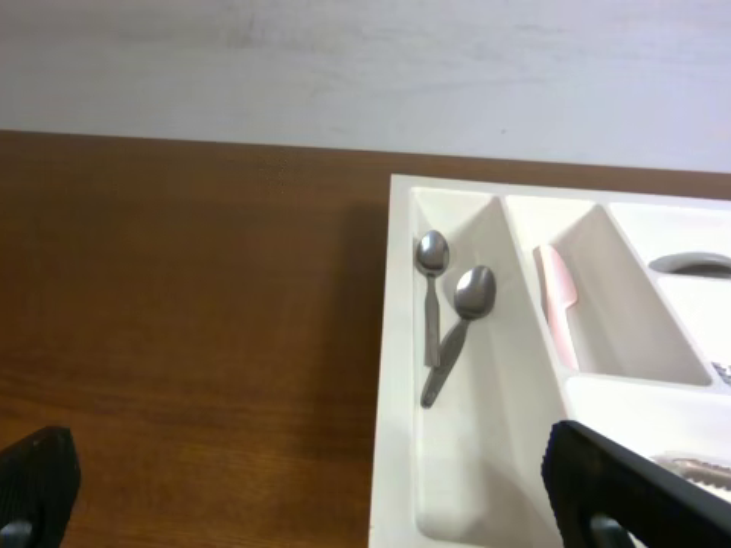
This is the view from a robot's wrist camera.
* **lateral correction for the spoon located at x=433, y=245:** Right.
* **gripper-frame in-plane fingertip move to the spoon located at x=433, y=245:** Right 97 mm; down 86 mm.
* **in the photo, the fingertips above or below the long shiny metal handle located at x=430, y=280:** Below.
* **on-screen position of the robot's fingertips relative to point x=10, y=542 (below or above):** Above.
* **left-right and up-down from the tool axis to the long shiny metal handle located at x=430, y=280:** Right 92 mm; down 106 mm.
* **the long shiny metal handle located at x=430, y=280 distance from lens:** 396 mm.
